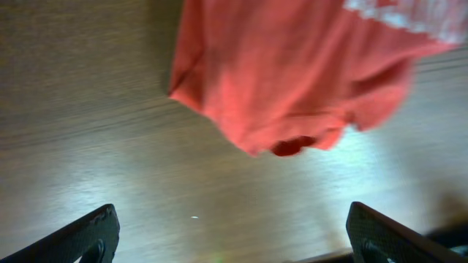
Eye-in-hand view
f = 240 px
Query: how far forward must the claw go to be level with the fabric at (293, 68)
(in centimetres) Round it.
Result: 11cm
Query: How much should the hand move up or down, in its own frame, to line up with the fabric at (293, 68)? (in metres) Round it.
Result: Up: 0.04m
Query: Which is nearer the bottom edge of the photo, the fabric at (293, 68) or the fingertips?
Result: The fingertips
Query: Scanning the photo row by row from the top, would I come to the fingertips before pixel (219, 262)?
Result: Yes
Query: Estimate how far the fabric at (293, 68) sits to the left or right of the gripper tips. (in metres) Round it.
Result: Right: 0.04m
